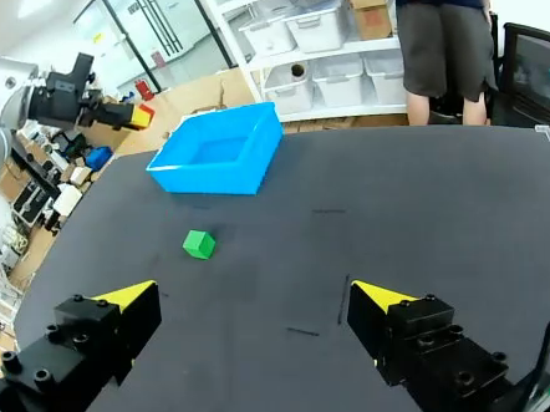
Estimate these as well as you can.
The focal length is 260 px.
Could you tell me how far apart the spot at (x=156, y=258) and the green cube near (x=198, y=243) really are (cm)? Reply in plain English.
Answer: Going straight from the spot at (x=156, y=258) to the green cube near (x=198, y=243) covers 11.1 cm.
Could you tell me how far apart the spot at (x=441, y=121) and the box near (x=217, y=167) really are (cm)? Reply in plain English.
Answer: Going straight from the spot at (x=441, y=121) to the box near (x=217, y=167) covers 113.9 cm.
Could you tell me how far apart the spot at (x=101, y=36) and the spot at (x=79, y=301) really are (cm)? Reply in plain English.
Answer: Going straight from the spot at (x=101, y=36) to the spot at (x=79, y=301) covers 491.3 cm.
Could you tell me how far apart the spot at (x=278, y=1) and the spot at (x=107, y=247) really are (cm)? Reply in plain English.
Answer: Going straight from the spot at (x=278, y=1) to the spot at (x=107, y=247) covers 177.2 cm.
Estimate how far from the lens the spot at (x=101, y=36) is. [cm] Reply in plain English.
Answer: The spot at (x=101, y=36) is at a depth of 296.6 cm.
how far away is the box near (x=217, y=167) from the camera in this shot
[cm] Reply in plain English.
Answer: The box near (x=217, y=167) is at a depth of 38.3 cm.
